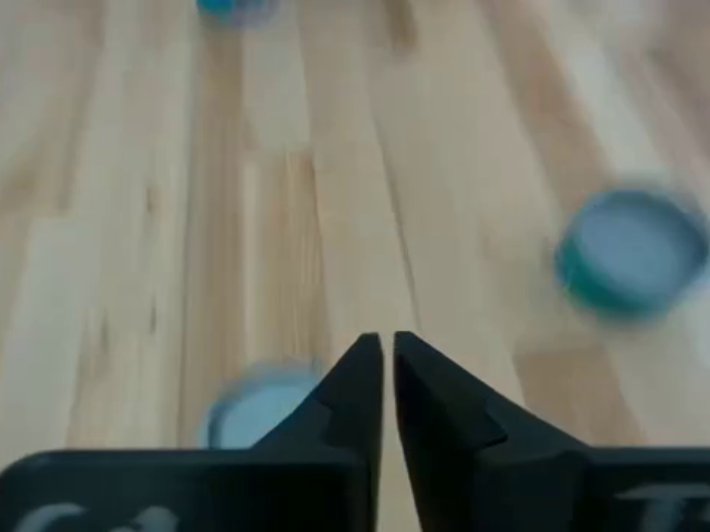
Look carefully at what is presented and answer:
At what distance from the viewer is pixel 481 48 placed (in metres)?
0.347

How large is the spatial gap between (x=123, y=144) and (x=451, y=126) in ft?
0.712

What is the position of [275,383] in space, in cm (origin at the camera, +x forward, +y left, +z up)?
(23.4, 3.9, -5.8)

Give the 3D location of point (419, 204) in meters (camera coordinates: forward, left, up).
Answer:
(0.283, -0.037, 0.036)

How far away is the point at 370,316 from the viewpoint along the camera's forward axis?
0.819ft

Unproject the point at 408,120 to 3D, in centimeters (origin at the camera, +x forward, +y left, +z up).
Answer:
(31.5, -3.5, 9.5)

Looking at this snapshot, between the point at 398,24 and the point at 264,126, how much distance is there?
0.451ft

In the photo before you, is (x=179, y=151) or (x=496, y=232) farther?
(x=179, y=151)

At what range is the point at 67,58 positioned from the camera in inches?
14.07

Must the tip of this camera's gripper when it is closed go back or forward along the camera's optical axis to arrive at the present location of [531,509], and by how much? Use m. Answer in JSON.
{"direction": "back", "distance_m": 0.065}

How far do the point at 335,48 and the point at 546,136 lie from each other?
0.164 m

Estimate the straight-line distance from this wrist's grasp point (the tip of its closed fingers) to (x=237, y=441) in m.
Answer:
0.142

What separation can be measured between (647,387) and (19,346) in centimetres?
31.7

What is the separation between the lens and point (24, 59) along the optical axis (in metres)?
0.359

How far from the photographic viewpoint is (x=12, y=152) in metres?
0.314

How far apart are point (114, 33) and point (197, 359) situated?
287 millimetres

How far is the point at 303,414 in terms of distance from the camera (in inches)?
2.64

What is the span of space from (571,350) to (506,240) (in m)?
0.068

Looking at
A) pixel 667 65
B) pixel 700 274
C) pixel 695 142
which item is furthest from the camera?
pixel 667 65

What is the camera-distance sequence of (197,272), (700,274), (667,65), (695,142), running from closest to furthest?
(700,274)
(197,272)
(695,142)
(667,65)

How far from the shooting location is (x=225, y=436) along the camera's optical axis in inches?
8.76

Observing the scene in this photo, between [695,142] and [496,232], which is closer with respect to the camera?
[496,232]

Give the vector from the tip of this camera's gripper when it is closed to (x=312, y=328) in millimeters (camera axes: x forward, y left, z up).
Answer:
(138, 29, -12)

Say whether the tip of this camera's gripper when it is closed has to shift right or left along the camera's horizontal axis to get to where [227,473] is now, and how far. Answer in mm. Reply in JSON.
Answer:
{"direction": "left", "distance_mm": 16}

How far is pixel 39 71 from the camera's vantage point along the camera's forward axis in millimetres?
352

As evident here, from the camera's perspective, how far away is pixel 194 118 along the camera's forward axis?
0.323 metres

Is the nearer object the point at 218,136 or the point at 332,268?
the point at 332,268
